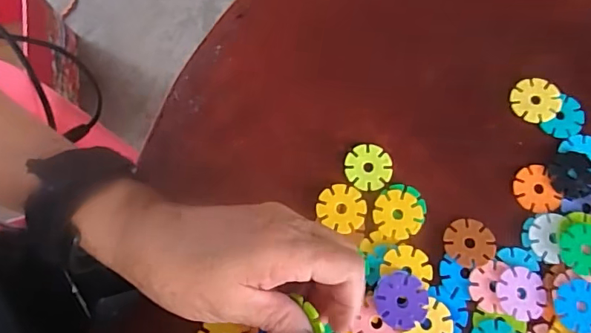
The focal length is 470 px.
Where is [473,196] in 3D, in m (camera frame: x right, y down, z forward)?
(0.118, 0.020, 0.315)

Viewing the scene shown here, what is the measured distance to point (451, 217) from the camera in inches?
12.24

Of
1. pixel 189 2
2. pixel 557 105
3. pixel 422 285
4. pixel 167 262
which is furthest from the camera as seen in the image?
pixel 189 2

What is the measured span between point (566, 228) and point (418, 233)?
0.303 ft

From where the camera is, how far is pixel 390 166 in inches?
12.53

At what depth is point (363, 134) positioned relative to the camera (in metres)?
0.32

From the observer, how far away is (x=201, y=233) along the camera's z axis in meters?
0.23

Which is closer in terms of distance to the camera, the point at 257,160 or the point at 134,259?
the point at 134,259

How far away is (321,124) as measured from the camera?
327 millimetres

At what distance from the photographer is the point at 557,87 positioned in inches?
12.87

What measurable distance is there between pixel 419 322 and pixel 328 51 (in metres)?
0.19

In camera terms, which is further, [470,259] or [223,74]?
[223,74]

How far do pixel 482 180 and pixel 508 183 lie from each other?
1.7 centimetres

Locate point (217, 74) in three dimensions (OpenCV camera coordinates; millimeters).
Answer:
(-56, -65, 335)

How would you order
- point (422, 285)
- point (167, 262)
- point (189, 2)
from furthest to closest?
point (189, 2), point (422, 285), point (167, 262)

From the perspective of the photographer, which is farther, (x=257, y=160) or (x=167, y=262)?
(x=257, y=160)

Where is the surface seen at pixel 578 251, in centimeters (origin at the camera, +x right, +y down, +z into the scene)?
(17.6, 5.3, 29.4)

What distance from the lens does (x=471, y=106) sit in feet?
1.08

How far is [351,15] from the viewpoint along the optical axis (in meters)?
0.35

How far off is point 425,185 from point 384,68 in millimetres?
87

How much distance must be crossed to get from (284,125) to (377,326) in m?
0.14

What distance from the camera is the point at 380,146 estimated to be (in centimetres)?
32.1

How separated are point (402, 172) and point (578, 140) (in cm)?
12.1
